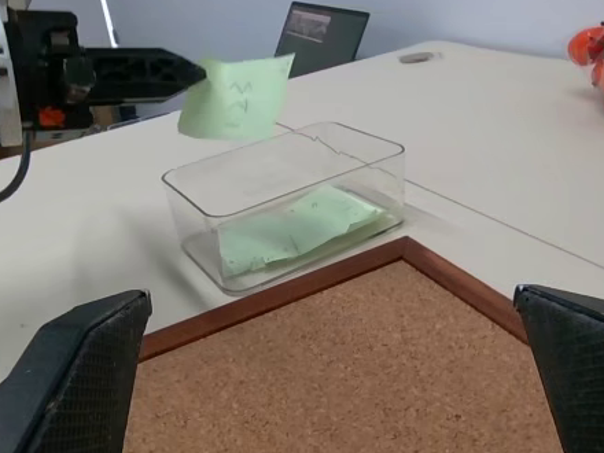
<question>Please estimate how far pixel x=280, y=332 lies from pixel x=356, y=330. Measure in cm. Answer in JSON.</question>
<answer>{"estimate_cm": 3.8}</answer>
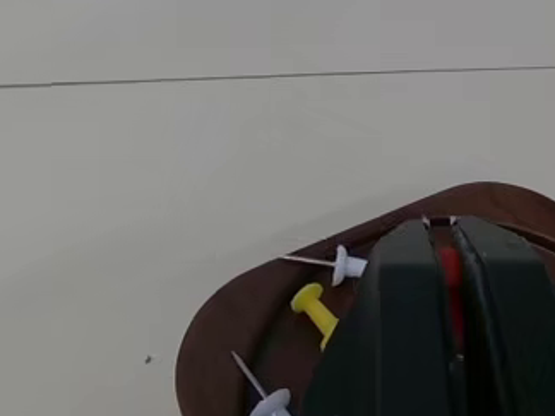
<question>Please estimate how far pixel x=435, y=95 lies from pixel x=264, y=214. Measure in cm. Answer in JSON.</question>
<answer>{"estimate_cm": 7.1}</answer>
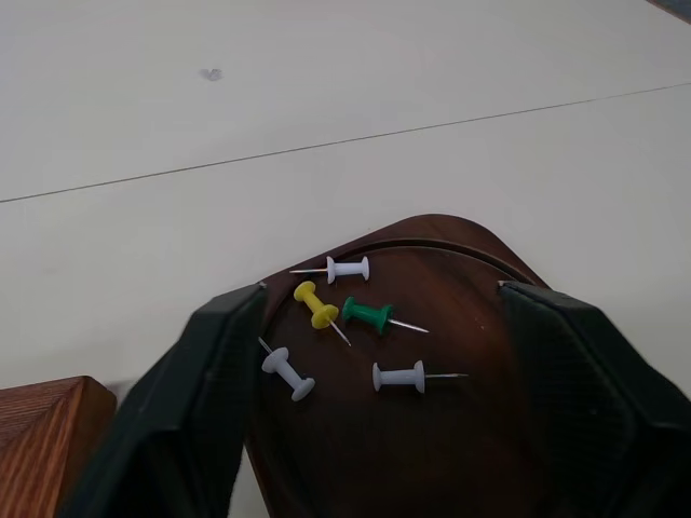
<question>Please estimate how far pixel x=271, y=168 lies from pixel x=309, y=316. Measure in cm. Answer in JSON.</question>
<answer>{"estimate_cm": 8.5}</answer>
